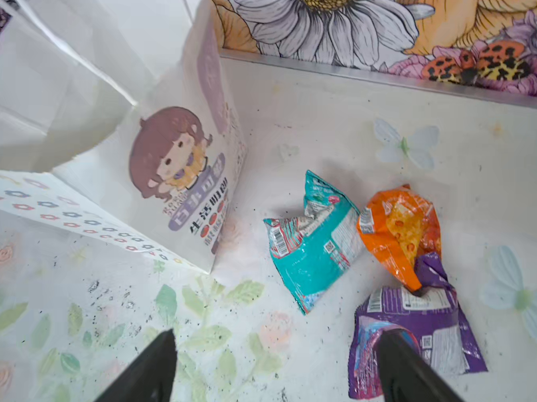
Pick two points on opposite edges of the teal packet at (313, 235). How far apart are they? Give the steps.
Actual size: about 12.9 cm
Edges: (279, 273), (347, 198)
Apparent size = sqrt((347 - 279)^2 + (273 - 198)^2) = 101 px
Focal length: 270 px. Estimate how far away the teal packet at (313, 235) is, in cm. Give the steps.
Distance = focal length * actual size / apparent size = 270 * 12.9 / 101 = 34.5 cm
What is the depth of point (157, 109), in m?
0.18
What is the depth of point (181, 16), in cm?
25.3
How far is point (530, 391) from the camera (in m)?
0.30
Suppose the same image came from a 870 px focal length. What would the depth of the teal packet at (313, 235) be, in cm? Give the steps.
Distance = focal length * actual size / apparent size = 870 * 12.9 / 101 = 111.1 cm
